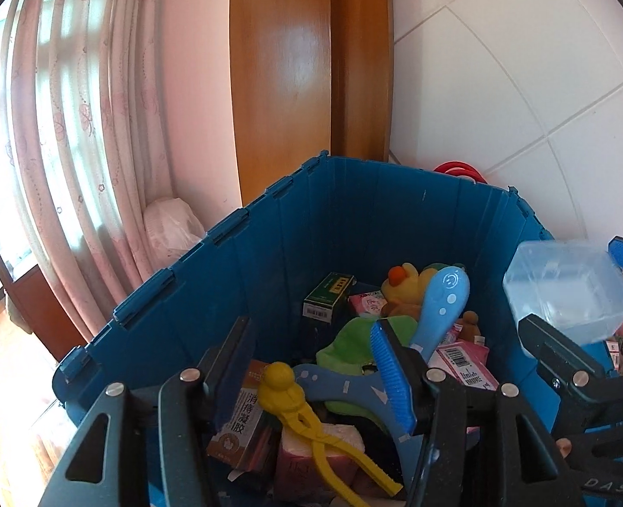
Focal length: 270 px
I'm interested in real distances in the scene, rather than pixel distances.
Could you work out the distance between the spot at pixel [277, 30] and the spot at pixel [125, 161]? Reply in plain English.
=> 76 centimetres or so.
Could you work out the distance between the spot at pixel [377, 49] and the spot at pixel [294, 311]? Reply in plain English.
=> 59 centimetres or so.
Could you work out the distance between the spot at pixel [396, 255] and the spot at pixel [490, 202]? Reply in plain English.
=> 25 centimetres or so.
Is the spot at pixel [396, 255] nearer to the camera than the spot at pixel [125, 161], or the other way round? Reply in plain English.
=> The spot at pixel [396, 255] is closer.
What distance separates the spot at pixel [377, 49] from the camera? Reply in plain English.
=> Its depth is about 46 centimetres.
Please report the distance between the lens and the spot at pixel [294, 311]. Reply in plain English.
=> Estimated at 45 centimetres.
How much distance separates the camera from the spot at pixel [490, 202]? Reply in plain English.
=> The camera is 44 centimetres from the spot at pixel [490, 202].
